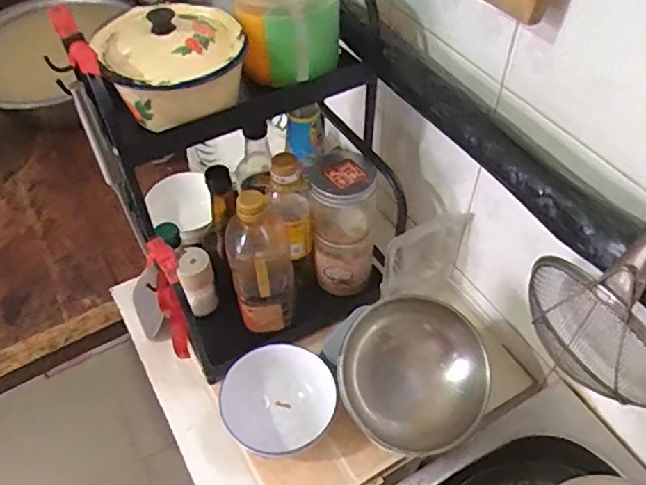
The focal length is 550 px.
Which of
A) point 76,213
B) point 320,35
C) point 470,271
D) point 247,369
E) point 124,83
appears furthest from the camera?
point 76,213

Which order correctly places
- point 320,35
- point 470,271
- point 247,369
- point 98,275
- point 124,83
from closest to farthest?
point 124,83, point 320,35, point 247,369, point 470,271, point 98,275

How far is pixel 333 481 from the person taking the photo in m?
0.647

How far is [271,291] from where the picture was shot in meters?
0.690

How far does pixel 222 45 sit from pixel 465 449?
0.519 m

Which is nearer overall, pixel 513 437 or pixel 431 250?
pixel 513 437

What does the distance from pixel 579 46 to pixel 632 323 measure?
239 mm

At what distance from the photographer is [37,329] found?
35.64 inches

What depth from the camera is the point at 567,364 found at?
53.3 cm

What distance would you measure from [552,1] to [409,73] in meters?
0.168

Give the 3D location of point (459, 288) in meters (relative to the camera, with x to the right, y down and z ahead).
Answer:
(0.206, 0.071, 0.829)

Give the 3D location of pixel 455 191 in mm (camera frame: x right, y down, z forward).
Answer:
(173, -65, 733)

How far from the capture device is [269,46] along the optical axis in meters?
0.603

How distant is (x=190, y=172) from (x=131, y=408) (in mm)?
1135

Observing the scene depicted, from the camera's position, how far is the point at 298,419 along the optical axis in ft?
2.247

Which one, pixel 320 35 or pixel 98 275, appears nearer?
pixel 320 35

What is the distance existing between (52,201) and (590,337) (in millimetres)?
1008

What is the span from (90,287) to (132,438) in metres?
1.139

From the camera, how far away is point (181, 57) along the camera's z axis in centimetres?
54.9

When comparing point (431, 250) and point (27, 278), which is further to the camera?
point (27, 278)

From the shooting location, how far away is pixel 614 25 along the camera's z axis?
1.477ft

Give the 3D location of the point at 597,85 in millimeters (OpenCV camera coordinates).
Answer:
(236, -133, 491)

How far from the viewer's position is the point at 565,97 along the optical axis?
0.526 m
